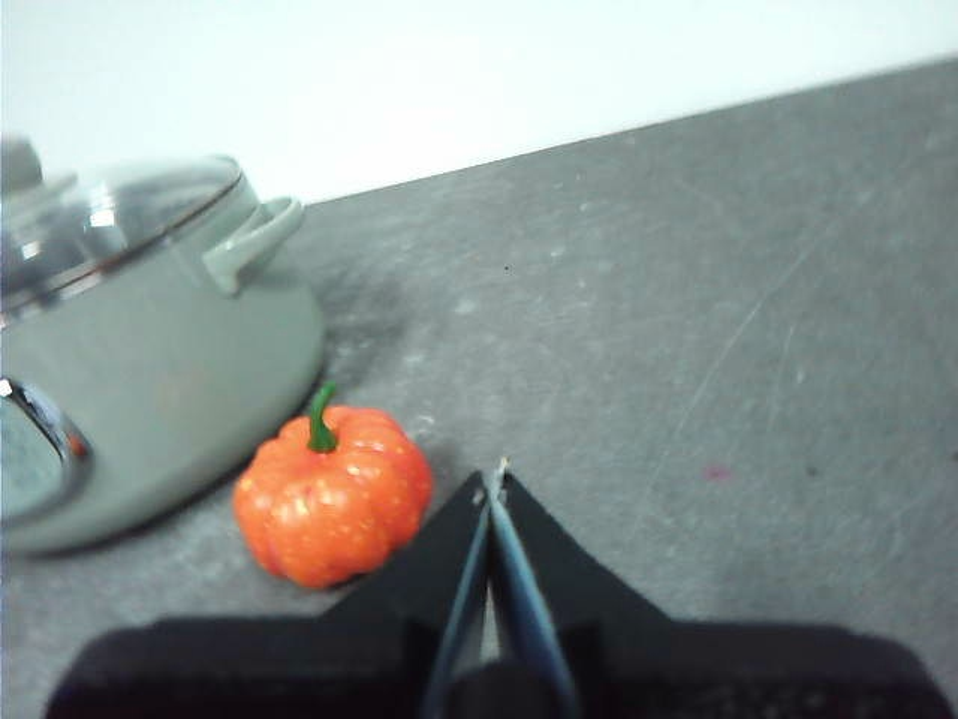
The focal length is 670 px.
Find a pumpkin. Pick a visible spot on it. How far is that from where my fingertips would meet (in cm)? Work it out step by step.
Where the fingertips would meet: pixel (490, 487), depth: about 13.4 cm
Pumpkin: pixel (331, 502), depth: about 27.4 cm
Ahead = object depth - fingertip depth = 27.4 - 13.4 = 14.0 cm
Right of the fingertips: about -6.4 cm
Down from the fingertips: about 3.3 cm
Straight-line distance = sqrt(ahead^2 + right^2 + down^2) = sqrt(14.0^2 + (-6.4)^2 + 3.3^2) = 15.7 cm
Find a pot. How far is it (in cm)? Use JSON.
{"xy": [142, 375], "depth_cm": 32.4}
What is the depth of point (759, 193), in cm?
49.8
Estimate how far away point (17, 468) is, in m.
0.309
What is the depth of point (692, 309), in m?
0.397
